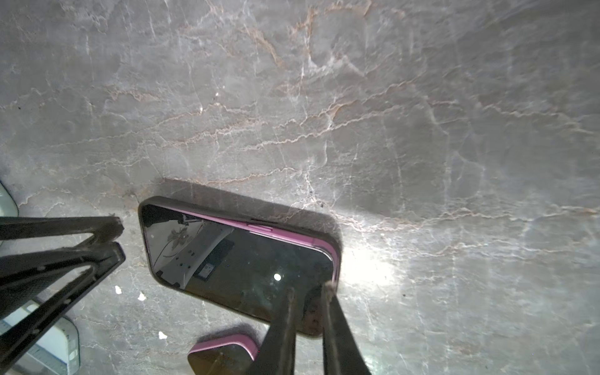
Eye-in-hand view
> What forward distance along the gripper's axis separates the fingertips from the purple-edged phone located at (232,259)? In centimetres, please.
4.8
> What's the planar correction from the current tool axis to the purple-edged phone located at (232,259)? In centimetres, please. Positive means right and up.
[-5.2, -2.7]
